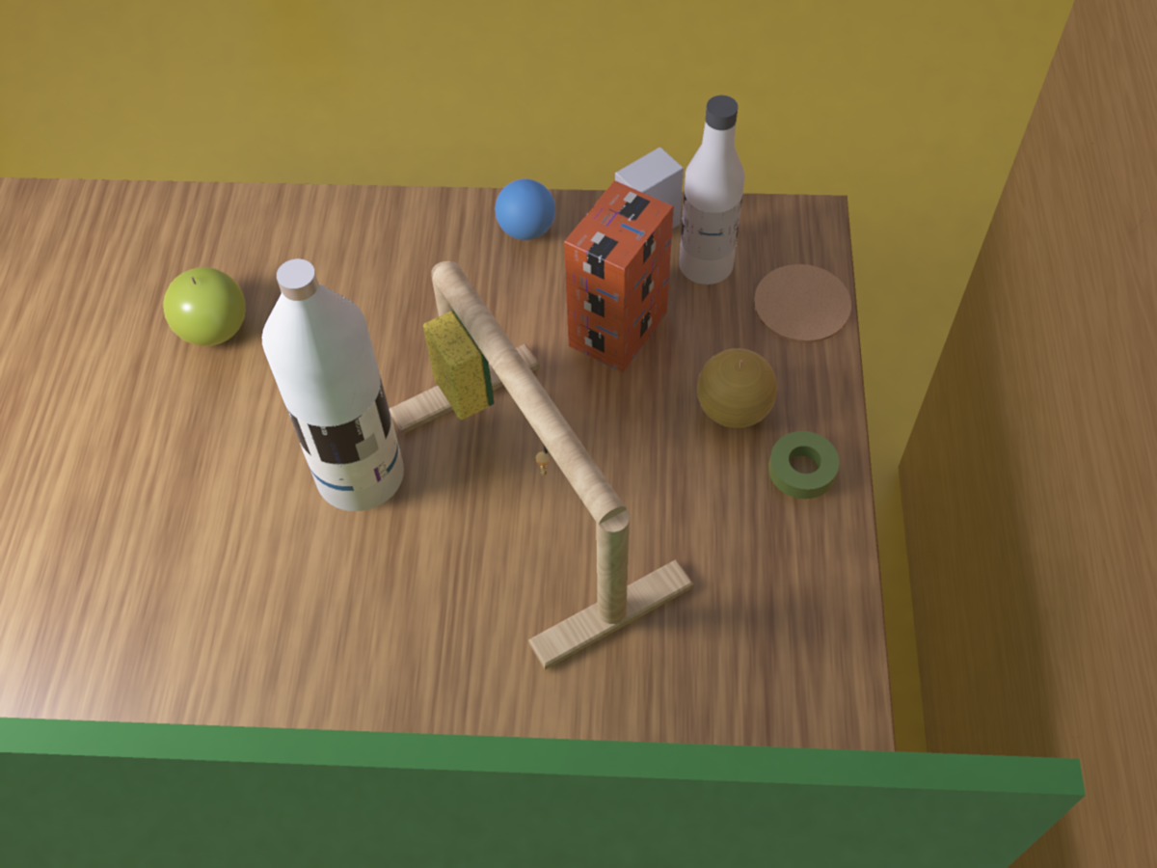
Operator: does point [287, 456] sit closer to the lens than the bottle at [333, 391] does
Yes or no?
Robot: no
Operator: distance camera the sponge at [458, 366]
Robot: 1.2 m
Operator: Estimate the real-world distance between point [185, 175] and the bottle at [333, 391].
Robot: 1.4 m
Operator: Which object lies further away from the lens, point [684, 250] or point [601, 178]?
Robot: point [601, 178]
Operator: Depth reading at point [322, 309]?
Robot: 1.0 m
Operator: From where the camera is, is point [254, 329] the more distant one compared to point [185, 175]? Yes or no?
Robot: no
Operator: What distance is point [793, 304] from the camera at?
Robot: 1.4 m
